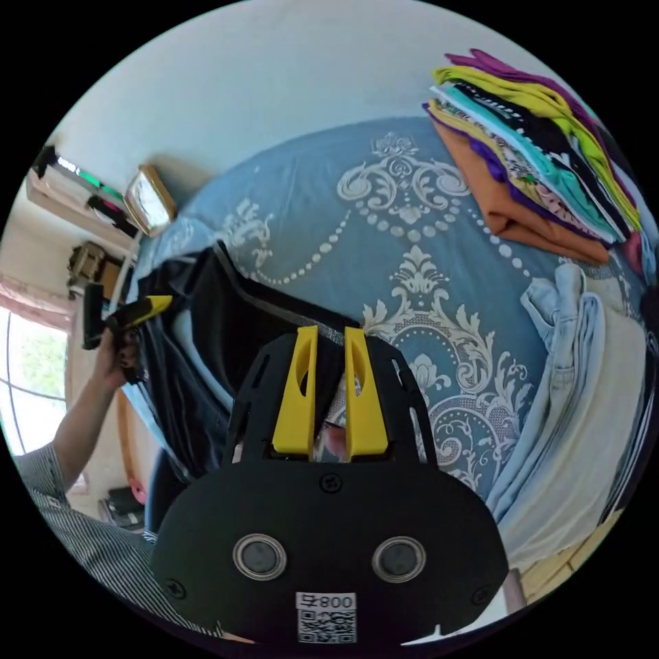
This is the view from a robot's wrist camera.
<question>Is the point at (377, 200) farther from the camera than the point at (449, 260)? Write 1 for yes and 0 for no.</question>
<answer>1</answer>
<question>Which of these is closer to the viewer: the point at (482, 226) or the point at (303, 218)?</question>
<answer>Comparing the point at (482, 226) with the point at (303, 218), the nearer to the camera is the point at (482, 226).</answer>
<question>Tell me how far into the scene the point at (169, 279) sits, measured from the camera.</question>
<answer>Looking through the camera, the point at (169, 279) is about 16.3 inches away.</answer>
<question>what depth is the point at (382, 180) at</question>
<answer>Looking through the camera, the point at (382, 180) is about 9.9 inches away.</answer>
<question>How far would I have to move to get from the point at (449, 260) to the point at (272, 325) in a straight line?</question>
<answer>The vector from the point at (449, 260) to the point at (272, 325) has a length of 9.7 inches.</answer>
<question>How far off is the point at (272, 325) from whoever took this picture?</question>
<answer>Looking through the camera, the point at (272, 325) is about 10.4 inches away.</answer>
